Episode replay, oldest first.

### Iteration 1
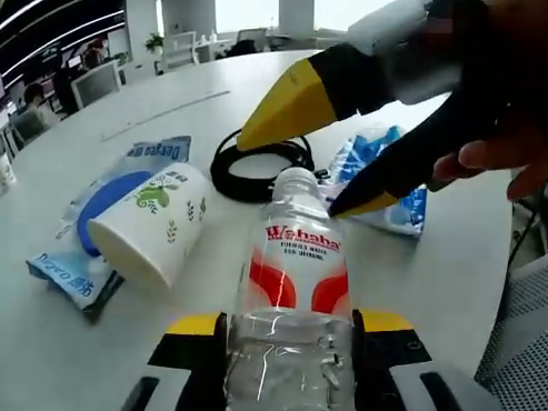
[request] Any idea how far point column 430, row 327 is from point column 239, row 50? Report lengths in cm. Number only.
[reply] 285.1

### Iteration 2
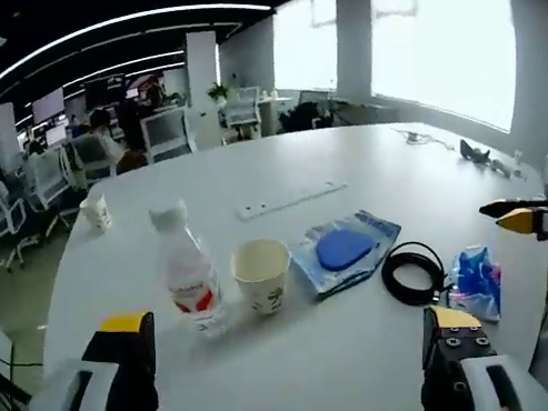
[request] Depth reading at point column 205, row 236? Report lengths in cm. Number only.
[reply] 44.1
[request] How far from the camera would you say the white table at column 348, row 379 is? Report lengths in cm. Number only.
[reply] 19.5
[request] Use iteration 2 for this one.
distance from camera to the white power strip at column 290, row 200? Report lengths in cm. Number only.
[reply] 54.7
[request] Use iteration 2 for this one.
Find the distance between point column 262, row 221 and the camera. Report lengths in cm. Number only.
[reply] 47.7

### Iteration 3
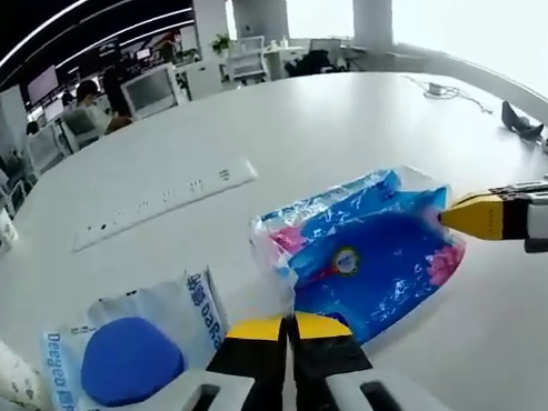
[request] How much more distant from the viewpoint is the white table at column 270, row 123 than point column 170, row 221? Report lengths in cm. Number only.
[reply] 18.9
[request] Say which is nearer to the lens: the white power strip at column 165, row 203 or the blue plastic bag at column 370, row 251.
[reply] blue plastic bag
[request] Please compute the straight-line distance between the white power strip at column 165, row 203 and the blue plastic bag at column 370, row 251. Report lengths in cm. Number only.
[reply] 26.5

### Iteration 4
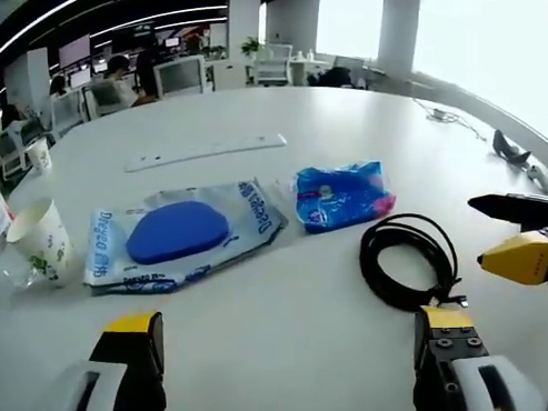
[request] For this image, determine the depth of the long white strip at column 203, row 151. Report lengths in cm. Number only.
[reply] 40.3
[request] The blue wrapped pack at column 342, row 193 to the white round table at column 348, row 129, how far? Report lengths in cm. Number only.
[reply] 28.9
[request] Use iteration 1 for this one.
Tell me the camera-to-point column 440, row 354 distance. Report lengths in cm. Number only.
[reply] 10.1
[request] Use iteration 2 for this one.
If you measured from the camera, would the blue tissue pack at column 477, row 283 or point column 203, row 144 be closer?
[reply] blue tissue pack at column 477, row 283
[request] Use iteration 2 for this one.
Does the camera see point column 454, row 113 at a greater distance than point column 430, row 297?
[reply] Yes.
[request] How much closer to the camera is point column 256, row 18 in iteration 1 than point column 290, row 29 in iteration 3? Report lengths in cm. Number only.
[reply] 50.2
